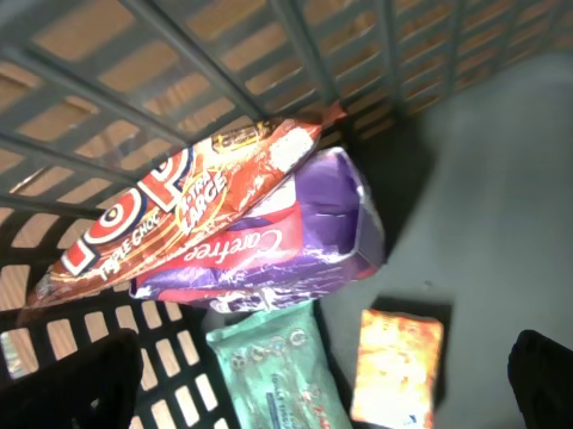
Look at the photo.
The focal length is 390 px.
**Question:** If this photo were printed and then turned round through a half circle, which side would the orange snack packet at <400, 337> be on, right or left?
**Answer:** left

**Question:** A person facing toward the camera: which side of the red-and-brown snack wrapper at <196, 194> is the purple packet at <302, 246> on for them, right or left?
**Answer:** left

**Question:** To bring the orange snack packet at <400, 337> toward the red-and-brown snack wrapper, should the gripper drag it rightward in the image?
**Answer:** no

